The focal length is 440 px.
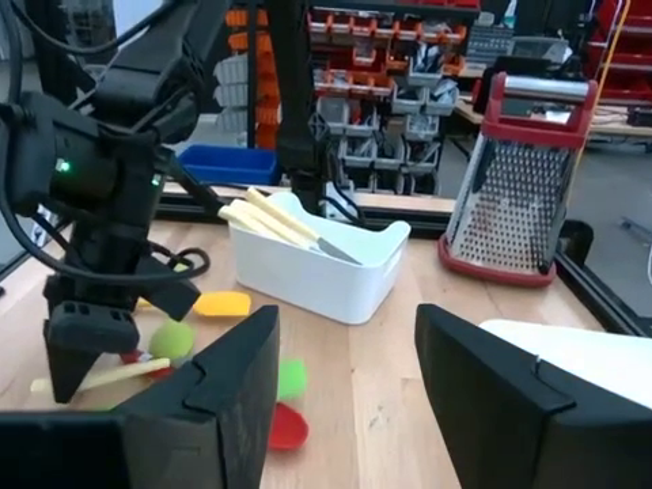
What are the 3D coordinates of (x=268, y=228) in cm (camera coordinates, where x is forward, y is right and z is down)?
(52.8, -7.0, -1.9)

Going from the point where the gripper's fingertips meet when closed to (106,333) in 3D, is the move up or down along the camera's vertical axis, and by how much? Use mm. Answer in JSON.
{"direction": "down", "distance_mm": 39}

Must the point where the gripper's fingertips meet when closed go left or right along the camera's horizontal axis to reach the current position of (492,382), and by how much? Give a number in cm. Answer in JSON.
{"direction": "right", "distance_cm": 2.2}

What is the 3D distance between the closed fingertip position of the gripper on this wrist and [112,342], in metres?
0.233

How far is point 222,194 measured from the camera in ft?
2.635

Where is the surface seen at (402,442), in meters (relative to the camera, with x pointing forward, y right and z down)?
(0.361, 0.062, 0.162)

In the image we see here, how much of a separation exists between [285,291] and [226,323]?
79 mm

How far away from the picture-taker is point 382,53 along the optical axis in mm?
2151

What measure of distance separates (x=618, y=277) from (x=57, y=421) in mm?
2868

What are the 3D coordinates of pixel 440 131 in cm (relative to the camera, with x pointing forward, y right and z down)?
(225.3, 57.5, -57.1)

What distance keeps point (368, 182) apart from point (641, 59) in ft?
11.210

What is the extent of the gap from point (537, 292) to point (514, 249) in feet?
0.212

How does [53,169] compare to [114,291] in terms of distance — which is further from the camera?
[114,291]

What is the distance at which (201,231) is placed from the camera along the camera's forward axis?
670mm

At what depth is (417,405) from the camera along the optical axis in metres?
0.399

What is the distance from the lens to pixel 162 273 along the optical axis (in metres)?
0.348

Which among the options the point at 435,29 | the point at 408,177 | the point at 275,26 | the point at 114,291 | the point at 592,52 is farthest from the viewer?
the point at 592,52

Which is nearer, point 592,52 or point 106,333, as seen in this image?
point 106,333

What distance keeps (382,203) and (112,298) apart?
0.576 metres

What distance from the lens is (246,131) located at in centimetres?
269.8

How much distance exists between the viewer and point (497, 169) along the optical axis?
1.821 ft

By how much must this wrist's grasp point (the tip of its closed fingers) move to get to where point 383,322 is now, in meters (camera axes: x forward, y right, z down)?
(0.395, 0.060, 0.070)

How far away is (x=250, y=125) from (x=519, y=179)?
2300 millimetres

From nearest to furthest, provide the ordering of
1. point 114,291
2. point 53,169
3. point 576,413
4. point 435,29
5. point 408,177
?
1. point 576,413
2. point 53,169
3. point 114,291
4. point 435,29
5. point 408,177

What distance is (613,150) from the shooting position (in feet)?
16.562

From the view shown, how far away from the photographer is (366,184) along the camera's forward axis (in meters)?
2.360

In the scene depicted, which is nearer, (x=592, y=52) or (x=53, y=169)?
(x=53, y=169)
